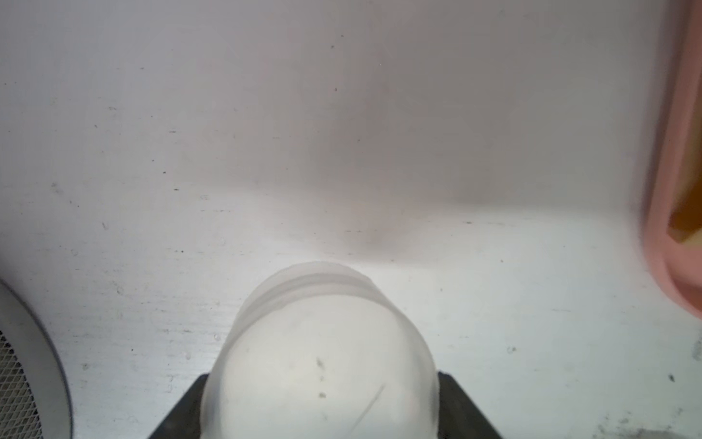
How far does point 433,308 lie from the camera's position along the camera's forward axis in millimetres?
167

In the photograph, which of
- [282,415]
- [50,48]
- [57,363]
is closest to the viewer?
[282,415]

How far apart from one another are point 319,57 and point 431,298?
0.12 metres

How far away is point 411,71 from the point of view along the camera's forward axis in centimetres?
14.9

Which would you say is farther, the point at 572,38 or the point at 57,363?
the point at 57,363

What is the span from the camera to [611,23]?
0.15 meters

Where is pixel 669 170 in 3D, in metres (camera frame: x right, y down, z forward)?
(0.130, -0.019, 0.146)

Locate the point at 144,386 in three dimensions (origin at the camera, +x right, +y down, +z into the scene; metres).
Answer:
(-0.117, 0.087, 0.176)

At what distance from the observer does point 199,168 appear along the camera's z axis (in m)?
0.16

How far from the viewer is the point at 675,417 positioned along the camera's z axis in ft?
0.58

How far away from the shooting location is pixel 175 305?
168 mm

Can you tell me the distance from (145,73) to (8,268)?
0.13m

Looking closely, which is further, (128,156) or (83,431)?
(83,431)

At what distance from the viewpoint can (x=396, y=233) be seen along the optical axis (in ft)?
0.53

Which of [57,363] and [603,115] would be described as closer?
[603,115]

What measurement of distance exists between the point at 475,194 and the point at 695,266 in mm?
97

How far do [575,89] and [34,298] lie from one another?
0.962ft

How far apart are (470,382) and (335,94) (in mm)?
149

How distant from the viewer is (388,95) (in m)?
0.15

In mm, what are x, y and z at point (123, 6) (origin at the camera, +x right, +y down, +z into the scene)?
(-111, -96, 144)

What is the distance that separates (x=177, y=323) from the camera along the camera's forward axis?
0.555 ft

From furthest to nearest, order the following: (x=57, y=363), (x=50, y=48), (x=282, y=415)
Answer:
(x=57, y=363) > (x=50, y=48) > (x=282, y=415)

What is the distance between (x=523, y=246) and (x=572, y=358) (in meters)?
0.06
